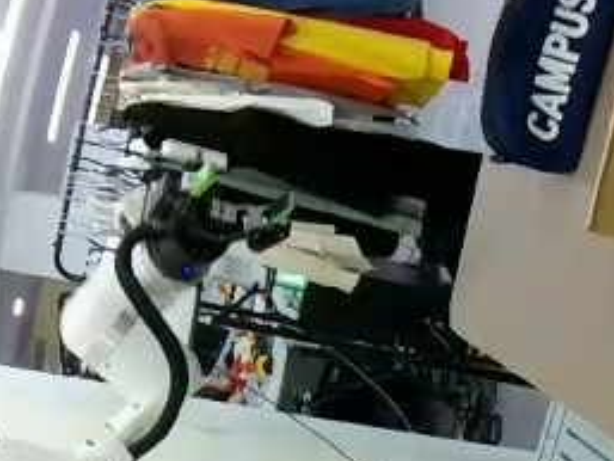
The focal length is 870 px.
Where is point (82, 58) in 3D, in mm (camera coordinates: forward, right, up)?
(6846, -1827, 1428)

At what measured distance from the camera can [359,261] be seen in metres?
2.02

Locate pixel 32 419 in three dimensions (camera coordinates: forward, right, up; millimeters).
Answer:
(1842, -621, -400)

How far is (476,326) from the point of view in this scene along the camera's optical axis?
3.142 ft

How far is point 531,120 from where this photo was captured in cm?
79.6

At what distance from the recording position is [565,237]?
0.79 m

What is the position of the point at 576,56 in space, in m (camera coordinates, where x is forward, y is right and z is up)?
(0.774, 0.246, 0.169)

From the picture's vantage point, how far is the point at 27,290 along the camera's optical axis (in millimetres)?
6337

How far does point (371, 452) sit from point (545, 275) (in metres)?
1.27

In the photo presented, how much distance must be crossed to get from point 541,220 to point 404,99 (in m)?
1.26

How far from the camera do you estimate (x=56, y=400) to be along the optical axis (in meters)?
1.88

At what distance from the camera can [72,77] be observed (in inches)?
269.43

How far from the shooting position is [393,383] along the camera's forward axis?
336.8 centimetres

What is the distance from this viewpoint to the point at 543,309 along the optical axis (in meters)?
0.81
